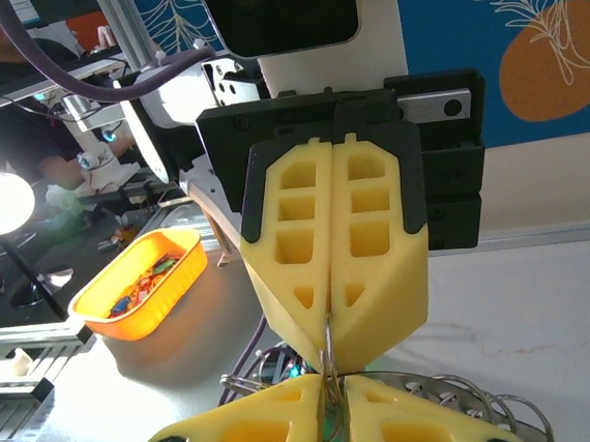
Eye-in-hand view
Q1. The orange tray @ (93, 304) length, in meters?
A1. 0.245 m

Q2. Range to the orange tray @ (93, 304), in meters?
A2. 0.721 m

